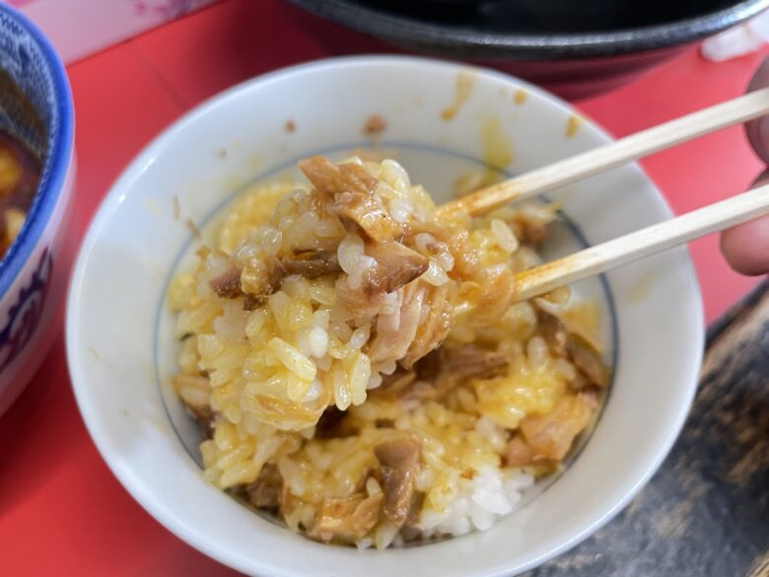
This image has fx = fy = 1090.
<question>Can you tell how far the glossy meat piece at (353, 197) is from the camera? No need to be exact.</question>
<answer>around 16 cm</answer>
